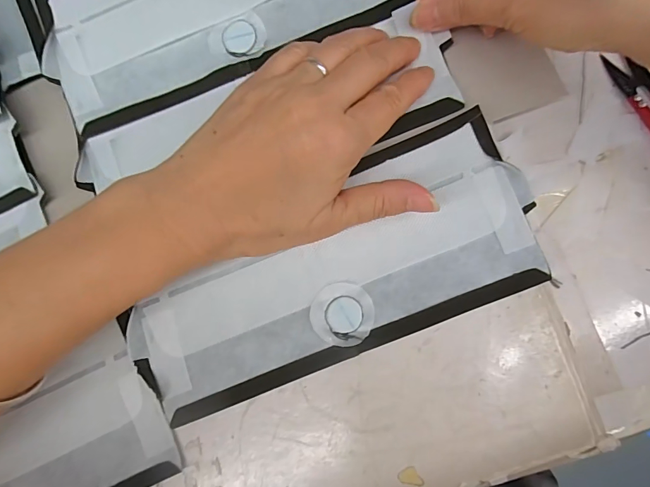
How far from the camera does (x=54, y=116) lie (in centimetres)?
26.8

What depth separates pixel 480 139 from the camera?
22.3cm

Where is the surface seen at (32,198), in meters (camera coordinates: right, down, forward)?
(-0.180, -0.027, 0.259)

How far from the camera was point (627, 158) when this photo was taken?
23.4 cm

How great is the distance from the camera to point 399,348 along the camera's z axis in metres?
0.22

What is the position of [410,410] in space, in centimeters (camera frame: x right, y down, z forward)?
(4.8, 9.5, 20.9)

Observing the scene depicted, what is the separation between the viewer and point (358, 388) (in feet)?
0.71

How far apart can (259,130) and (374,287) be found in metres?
0.10

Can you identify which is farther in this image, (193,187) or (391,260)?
(391,260)

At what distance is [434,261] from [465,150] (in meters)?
0.07

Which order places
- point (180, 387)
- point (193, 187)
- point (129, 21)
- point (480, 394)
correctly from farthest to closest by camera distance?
point (129, 21) → point (180, 387) → point (480, 394) → point (193, 187)

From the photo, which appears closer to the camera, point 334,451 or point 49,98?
point 334,451

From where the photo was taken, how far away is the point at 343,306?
0.730ft

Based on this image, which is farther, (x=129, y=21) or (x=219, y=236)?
(x=129, y=21)

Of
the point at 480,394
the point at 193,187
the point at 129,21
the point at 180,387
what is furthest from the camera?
the point at 129,21

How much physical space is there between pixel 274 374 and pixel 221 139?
5.20 inches

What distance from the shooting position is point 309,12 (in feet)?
0.82

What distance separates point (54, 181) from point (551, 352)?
0.32m

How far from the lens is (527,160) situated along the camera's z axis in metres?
0.24

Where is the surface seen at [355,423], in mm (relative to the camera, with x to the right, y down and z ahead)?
(18, 103, 213)

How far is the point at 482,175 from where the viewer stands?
22.1 cm

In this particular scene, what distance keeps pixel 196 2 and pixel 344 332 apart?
22.8 cm

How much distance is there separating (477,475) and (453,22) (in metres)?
0.25
